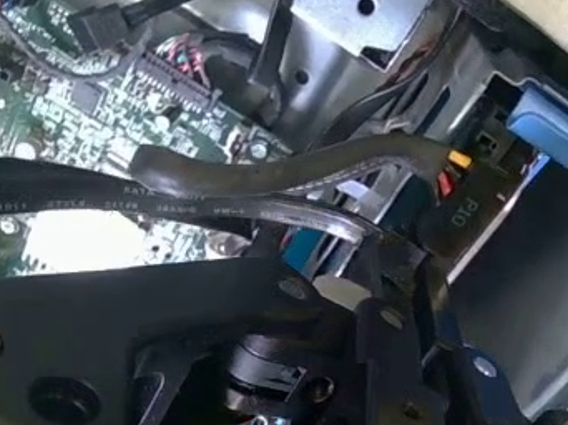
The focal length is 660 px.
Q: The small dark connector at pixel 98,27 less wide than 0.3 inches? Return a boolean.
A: False
